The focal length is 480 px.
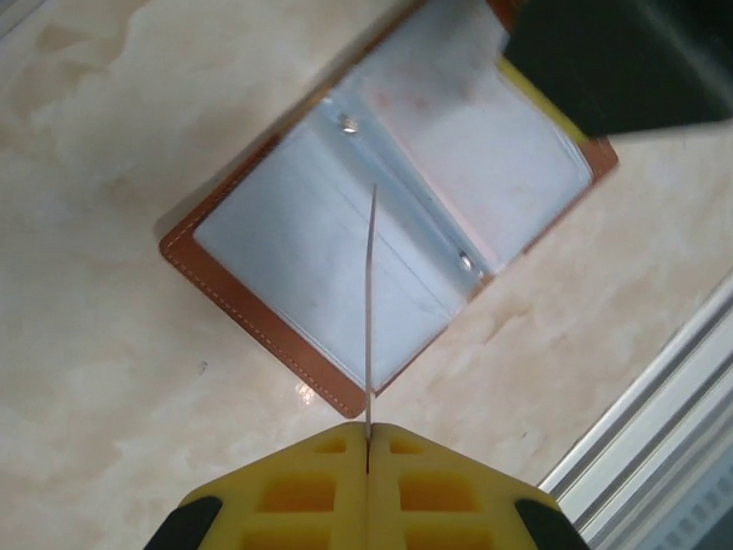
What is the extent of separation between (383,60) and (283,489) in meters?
0.14

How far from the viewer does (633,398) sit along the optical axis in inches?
9.59

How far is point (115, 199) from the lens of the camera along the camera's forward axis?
0.16m

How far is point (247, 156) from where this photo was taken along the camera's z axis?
0.17 m

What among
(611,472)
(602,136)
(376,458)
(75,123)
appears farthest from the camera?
(611,472)

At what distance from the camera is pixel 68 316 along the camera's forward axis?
16.8 cm

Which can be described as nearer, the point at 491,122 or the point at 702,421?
the point at 491,122

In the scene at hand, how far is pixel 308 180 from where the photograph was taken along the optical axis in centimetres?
16.4

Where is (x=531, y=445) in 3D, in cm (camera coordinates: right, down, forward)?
(8.2, 8.5, 23.6)

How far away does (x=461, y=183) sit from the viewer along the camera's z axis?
17.9 centimetres

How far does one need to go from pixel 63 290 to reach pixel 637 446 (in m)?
0.28

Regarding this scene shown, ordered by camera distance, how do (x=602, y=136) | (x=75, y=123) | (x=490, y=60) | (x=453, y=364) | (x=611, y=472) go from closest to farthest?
(x=602, y=136)
(x=75, y=123)
(x=490, y=60)
(x=453, y=364)
(x=611, y=472)

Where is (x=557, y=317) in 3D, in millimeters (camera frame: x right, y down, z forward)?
(89, 20, 220)

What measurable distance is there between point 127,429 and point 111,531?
4.8 centimetres

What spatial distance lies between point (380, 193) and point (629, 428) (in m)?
0.19

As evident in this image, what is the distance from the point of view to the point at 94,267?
0.17 meters

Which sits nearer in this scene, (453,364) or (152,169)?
(152,169)

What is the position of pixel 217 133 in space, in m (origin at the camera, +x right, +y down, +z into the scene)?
(-0.052, -0.049, 0.164)

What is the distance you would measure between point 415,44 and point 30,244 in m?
0.15

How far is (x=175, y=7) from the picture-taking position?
5.96 inches

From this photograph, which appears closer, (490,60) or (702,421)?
(490,60)

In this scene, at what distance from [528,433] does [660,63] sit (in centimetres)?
18.3

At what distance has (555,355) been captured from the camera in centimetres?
22.5
